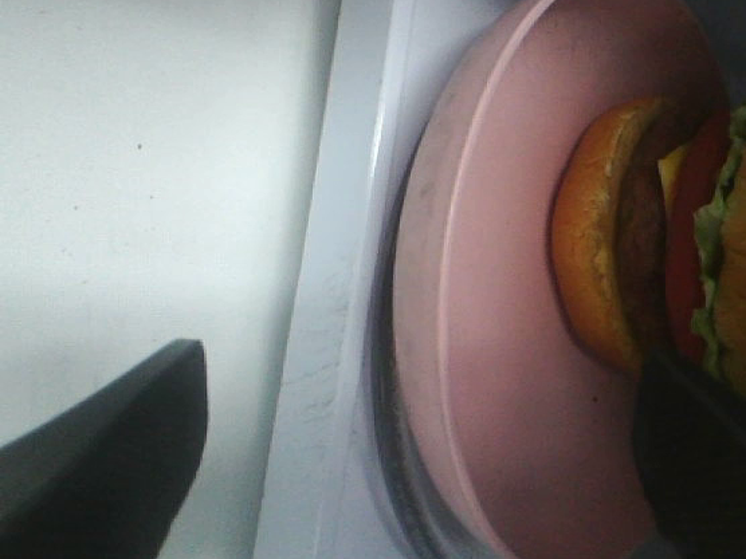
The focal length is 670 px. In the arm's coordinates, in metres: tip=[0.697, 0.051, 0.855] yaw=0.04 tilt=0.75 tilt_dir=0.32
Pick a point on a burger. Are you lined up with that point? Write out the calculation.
Burger: pixel (705, 229)
Where the gripper would land if it went straight down: (174, 273)
Gap right in the picture ≈ 0.113 m
Gap up in the picture ≈ 0.015 m
Picture right, in the arm's axes = (cos(yaw), sin(yaw)) = (cos(0.04), sin(0.04)) = (0.999, 0.040)
Picture up, in the arm's axes = (-sin(yaw), cos(yaw)) = (-0.040, 0.999)
Move = gap right * picture right + gap up * picture up = 0.113 * (0.999, 0.040) + 0.015 * (-0.040, 0.999) = (0.112, 0.020) m
Goal = tip + move = (0.697, 0.051) + (0.112, 0.020) = (0.809, 0.071) m
Distance to move = sqrt(0.112^2 + 0.020^2) = 0.114 m
Lined up (within 0.02 m)? 0.114 >= 0.02, so no
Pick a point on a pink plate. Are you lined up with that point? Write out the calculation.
Pink plate: pixel (519, 420)
Where the gripper would land if it went straight down: (174, 273)
Gap right in the picture ≈ 0.093 m
Gap up in the picture ≈ -0.057 m
Picture right, in the arm's axes = (cos(yaw), sin(yaw)) = (cos(0.04), sin(0.04)) = (0.999, 0.040)
Picture up, in the arm's axes = (-sin(yaw), cos(yaw)) = (-0.040, 0.999)
Move = gap right * picture right + gap up * picture up = 0.093 * (0.999, 0.040) + (-0.057) * (-0.040, 0.999) = (0.095, -0.053) m
Goal = tip + move = (0.697, 0.051) + (0.095, -0.053) = (0.792, -0.002) m
Distance to move = sqrt(0.095^2 + (-0.053)^2) = 0.109 m
Lined up (within 0.02 m)? 0.109 >= 0.02, so no
